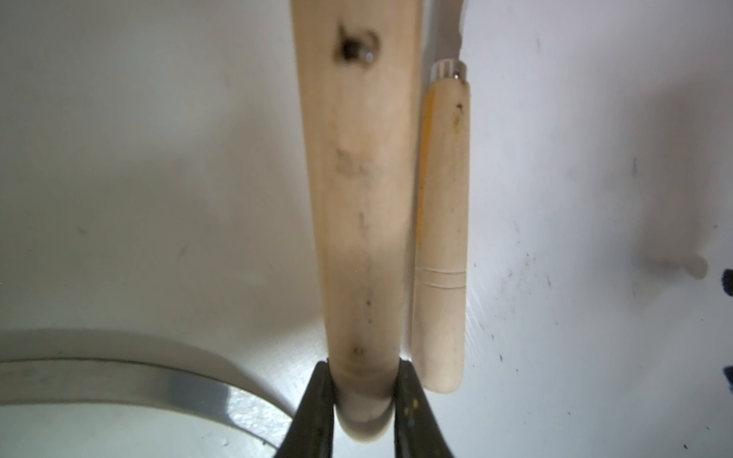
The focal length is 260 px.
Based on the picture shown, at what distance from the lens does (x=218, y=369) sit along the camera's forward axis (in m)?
0.110

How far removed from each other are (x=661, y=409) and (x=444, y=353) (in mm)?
222

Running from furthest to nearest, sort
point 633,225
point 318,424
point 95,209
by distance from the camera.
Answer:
point 633,225
point 95,209
point 318,424

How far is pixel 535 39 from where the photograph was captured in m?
0.143

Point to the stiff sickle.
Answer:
[358,198]

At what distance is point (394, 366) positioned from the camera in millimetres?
83

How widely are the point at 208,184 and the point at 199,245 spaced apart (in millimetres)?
24

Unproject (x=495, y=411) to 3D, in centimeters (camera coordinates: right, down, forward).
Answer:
(7.6, 10.1, 15.3)

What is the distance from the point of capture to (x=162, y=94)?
0.321 ft

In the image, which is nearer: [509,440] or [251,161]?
[251,161]

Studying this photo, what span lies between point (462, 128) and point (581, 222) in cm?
11.1

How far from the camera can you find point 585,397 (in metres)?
0.174

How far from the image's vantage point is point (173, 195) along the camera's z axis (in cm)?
10.1

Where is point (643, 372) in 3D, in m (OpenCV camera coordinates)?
(0.203, 0.098, 0.190)

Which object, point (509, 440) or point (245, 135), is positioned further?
point (509, 440)

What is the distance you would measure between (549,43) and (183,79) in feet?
0.611

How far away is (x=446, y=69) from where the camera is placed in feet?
0.372

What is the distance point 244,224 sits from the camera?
108mm
